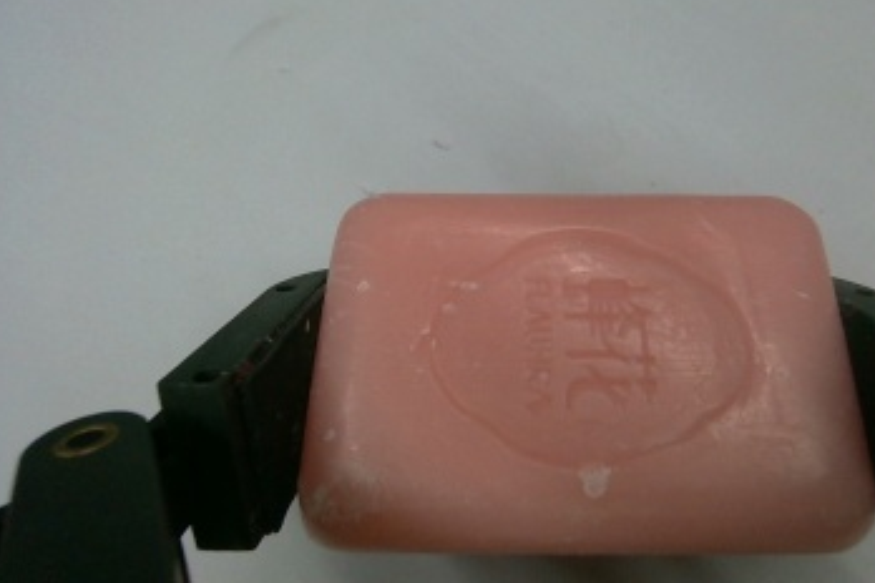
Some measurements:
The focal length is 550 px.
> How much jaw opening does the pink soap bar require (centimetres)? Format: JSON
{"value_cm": 5.0}
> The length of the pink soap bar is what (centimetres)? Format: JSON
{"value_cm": 7.4}
